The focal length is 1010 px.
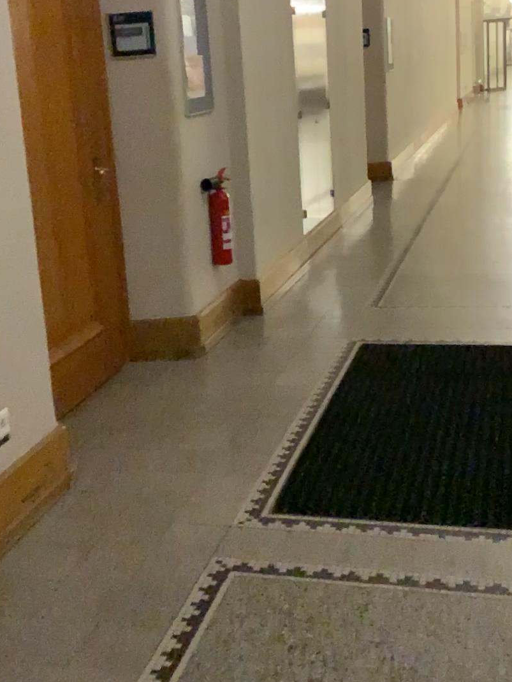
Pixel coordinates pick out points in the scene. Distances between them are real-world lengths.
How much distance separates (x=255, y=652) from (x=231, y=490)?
3.28 feet

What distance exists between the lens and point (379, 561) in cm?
304

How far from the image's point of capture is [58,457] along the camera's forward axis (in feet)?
12.2

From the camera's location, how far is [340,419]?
165 inches

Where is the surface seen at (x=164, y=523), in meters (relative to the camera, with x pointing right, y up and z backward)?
(-0.30, -0.60, -3.37)

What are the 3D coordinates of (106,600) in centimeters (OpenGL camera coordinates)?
(-42, -73, -292)

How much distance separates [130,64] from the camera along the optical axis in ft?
15.9

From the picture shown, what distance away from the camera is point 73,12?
4373 mm

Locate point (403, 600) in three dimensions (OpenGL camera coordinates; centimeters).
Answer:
(40, -71, -283)

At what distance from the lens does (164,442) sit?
13.4 feet

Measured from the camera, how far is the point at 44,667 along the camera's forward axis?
2.61 meters

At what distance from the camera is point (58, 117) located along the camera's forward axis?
4275mm

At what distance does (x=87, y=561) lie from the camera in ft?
10.3
